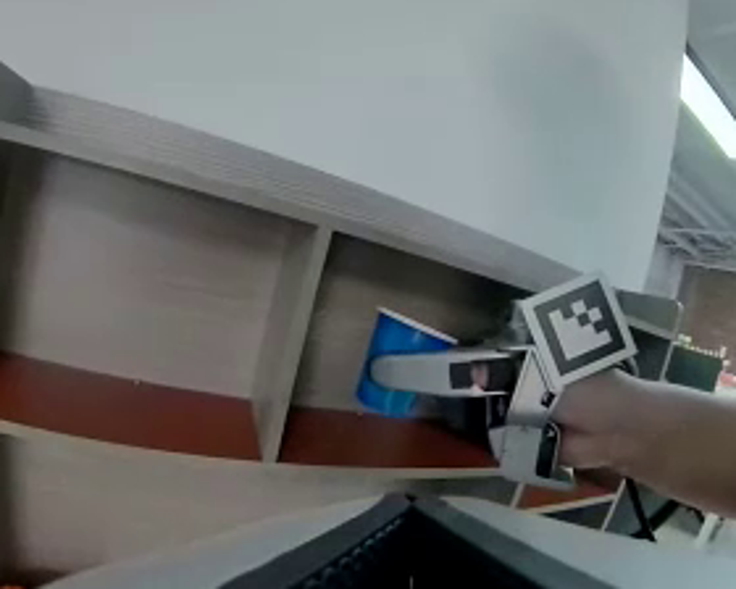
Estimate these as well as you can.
As the crow flies, the surface at (356,124) to the surface at (716,448) is 45.8 centimeters.
Relative to the camera, the surface at (511,127) sits at a depth of 50.4 centimeters.
In camera coordinates, the surface at (356,124) has a depth of 43.6 centimeters.
The real-world distance between the surface at (708,188) and the surface at (529,72) is approximately 371.7 centimeters.
